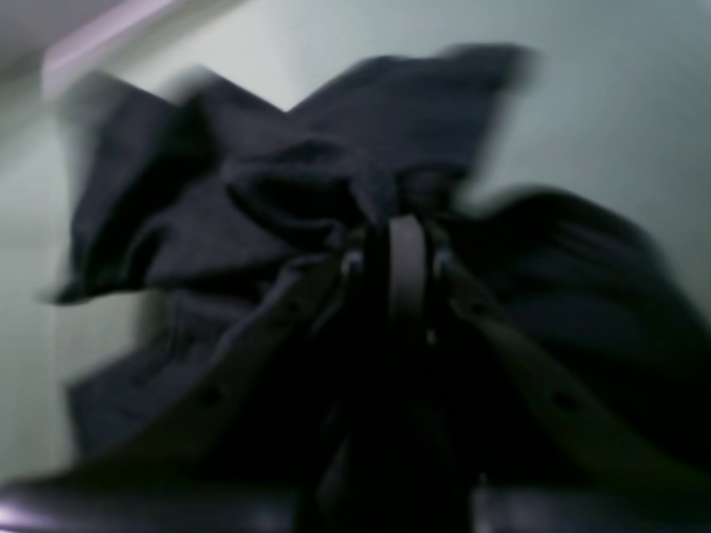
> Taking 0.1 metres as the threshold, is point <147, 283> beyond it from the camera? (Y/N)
Y.
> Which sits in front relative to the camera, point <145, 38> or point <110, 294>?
Point <110, 294>.
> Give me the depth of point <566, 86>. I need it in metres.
About 0.224 metres.
